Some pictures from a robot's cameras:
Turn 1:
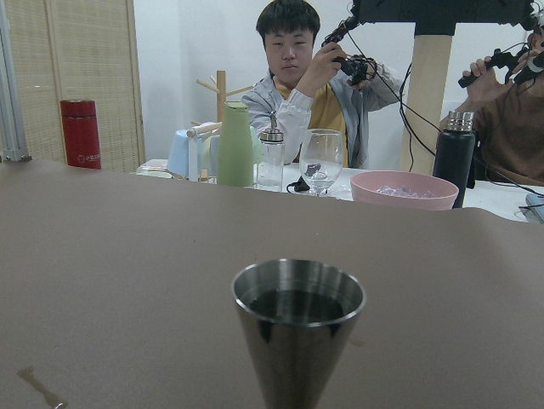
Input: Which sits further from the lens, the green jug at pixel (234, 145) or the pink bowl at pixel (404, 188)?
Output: the pink bowl
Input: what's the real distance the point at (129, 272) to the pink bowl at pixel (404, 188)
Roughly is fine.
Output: 0.62 m
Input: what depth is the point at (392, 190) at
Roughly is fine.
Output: 0.79 m
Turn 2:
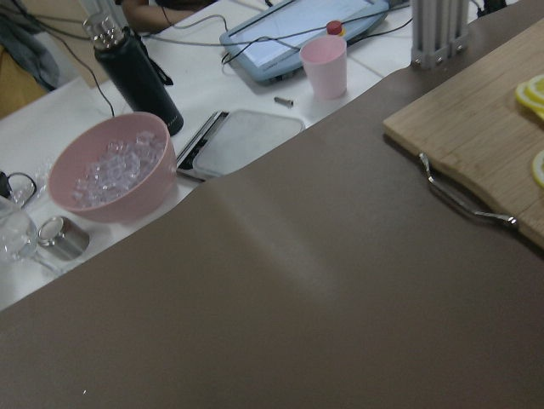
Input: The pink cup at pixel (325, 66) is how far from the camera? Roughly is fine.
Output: 0.56 m
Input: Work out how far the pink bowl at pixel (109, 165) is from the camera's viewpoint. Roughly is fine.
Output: 0.58 m
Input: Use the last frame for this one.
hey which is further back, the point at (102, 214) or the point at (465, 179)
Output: the point at (102, 214)
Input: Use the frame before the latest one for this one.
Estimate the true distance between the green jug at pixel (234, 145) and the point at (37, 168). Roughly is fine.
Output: 0.37 m
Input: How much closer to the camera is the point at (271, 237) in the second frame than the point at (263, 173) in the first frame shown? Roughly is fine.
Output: 0.50 m
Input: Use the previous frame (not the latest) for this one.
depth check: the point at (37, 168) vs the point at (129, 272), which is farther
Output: the point at (37, 168)
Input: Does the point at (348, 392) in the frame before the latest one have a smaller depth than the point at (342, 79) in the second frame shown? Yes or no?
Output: yes
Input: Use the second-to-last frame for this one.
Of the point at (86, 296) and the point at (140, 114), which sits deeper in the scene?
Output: the point at (140, 114)
